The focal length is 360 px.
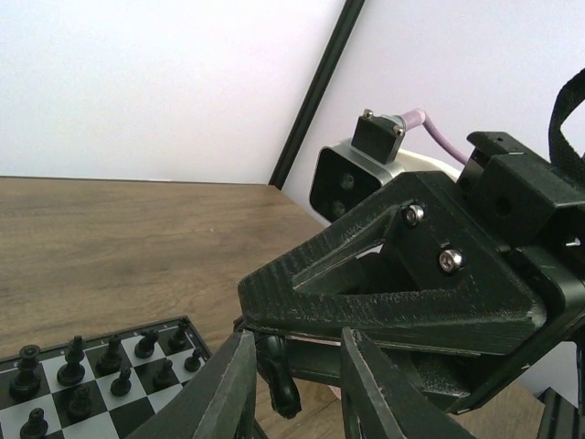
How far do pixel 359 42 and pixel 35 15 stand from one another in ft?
2.020

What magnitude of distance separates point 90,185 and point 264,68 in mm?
417

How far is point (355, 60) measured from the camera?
82.4 centimetres

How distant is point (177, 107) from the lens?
0.671m

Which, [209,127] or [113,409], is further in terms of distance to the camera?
[209,127]

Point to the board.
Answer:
(138, 402)

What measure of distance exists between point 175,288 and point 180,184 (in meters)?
0.318

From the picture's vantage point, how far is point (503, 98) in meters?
0.634

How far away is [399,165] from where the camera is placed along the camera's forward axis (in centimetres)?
17.6

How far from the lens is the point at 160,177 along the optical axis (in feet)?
2.407

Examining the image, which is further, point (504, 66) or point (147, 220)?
point (504, 66)

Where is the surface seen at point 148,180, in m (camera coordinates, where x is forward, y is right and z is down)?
(0.719, -0.297, -0.084)

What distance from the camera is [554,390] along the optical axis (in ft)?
2.004

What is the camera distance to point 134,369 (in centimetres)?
31.9

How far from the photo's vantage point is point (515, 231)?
4.34 inches

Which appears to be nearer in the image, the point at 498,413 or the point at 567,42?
the point at 498,413

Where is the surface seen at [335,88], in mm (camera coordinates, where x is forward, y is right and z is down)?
(863, 94, -324)

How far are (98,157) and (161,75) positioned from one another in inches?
7.13
